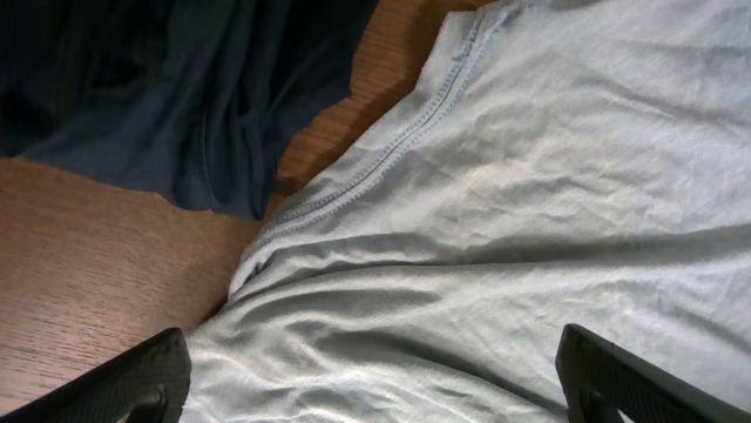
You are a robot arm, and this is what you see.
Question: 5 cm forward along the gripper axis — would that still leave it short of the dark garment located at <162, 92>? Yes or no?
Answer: yes

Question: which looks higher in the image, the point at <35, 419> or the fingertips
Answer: the fingertips

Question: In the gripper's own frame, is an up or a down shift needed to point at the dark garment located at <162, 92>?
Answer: up

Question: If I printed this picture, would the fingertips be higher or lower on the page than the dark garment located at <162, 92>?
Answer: lower

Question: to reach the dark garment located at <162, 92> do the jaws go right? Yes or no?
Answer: no

